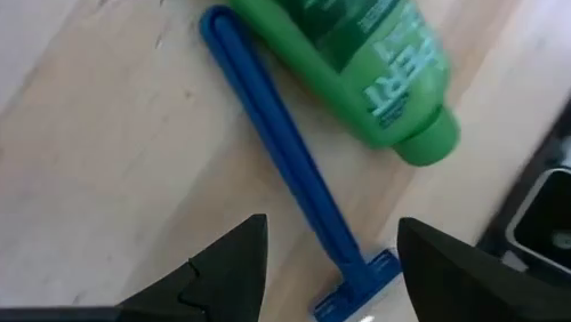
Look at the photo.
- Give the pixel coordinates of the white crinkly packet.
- Not visible.
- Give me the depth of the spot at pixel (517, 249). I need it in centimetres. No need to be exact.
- 16 cm.
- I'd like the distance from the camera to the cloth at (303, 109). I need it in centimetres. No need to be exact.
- Not in this picture.
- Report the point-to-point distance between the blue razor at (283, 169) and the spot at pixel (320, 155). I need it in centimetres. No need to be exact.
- 2 cm.
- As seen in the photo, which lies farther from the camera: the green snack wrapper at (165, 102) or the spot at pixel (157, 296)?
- Not in view.
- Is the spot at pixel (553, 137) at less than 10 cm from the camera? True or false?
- False.
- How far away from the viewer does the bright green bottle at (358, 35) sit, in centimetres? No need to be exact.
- 9 cm.
